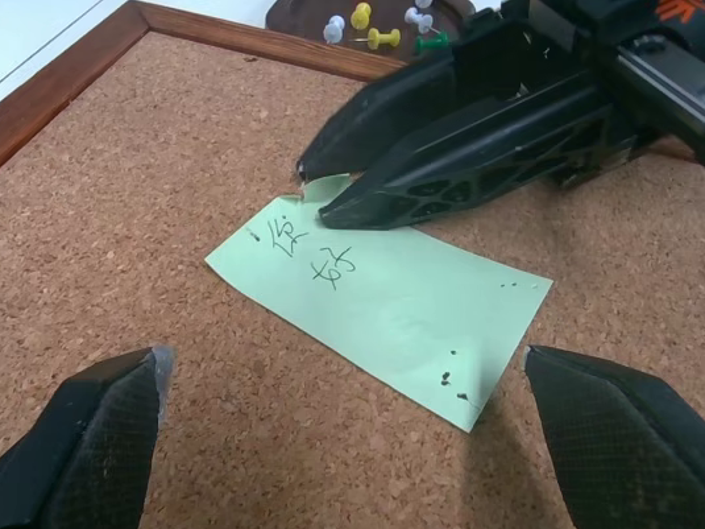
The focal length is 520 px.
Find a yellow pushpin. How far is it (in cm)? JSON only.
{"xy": [359, 23], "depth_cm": 22.3}
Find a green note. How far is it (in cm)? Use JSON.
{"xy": [423, 313], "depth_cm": 12.9}
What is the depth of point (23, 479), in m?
0.061
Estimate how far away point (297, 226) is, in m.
0.144
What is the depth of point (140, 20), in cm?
20.6
